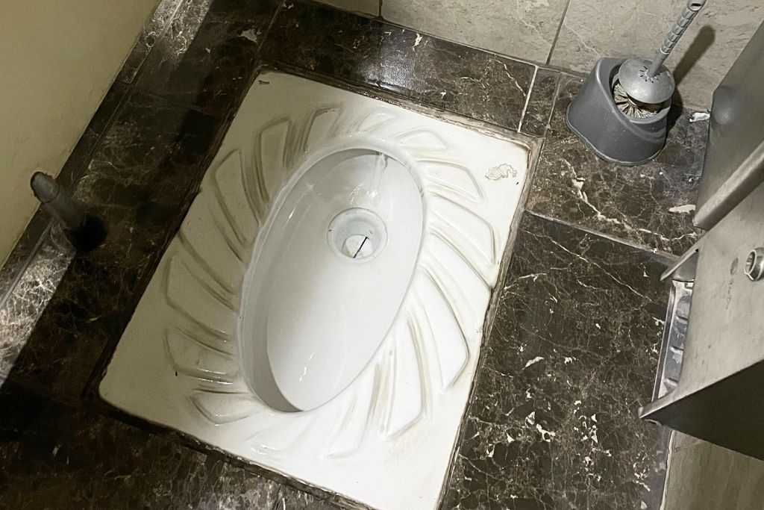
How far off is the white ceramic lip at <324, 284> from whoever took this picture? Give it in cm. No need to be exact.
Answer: about 121cm
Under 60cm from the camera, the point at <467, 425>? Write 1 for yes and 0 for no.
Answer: 0
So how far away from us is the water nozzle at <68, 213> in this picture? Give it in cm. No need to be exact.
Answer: about 110cm
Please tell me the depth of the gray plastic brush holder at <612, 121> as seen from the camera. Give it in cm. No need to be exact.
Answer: about 117cm
